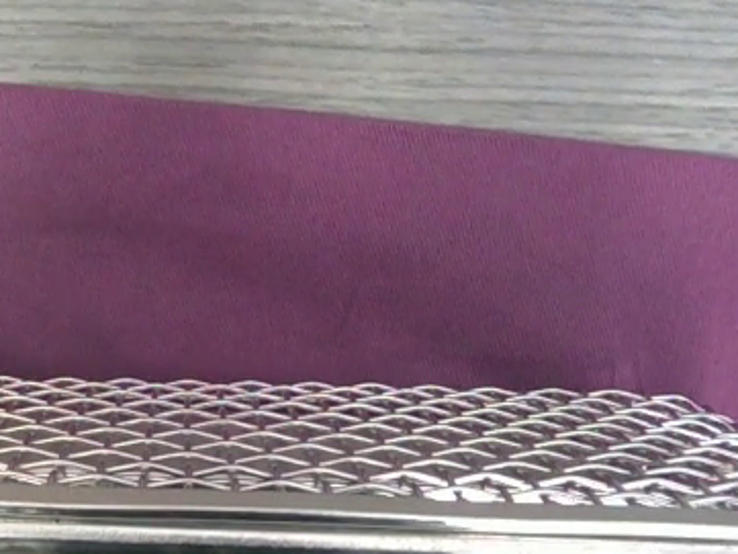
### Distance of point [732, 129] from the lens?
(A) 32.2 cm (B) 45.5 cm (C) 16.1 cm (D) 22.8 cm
(C) 16.1 cm

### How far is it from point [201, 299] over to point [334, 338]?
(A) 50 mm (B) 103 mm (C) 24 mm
(C) 24 mm

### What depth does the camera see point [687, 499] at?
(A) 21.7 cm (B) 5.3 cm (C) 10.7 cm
(C) 10.7 cm

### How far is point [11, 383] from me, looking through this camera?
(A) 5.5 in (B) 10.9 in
(A) 5.5 in

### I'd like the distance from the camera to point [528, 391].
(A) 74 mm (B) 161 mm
(B) 161 mm

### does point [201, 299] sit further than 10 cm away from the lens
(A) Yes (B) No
(A) Yes

